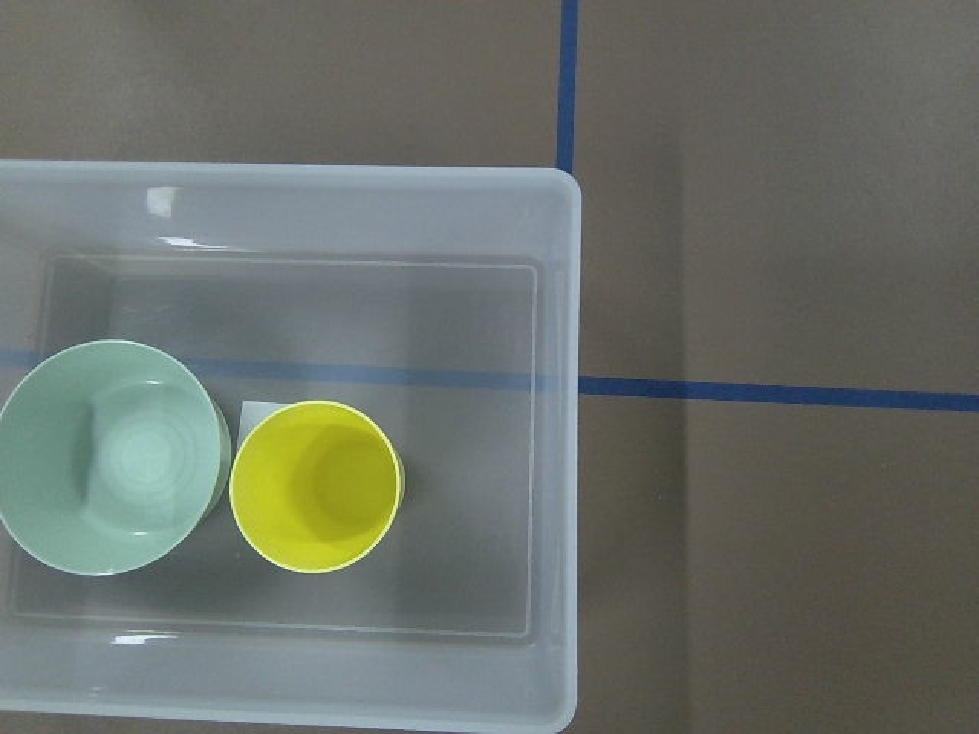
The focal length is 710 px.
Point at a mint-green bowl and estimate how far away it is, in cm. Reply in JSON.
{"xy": [115, 456], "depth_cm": 40.6}
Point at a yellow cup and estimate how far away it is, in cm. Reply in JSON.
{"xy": [315, 487], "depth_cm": 39.7}
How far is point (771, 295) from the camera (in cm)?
41.0
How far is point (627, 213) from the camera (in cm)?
41.9
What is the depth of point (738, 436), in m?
0.40
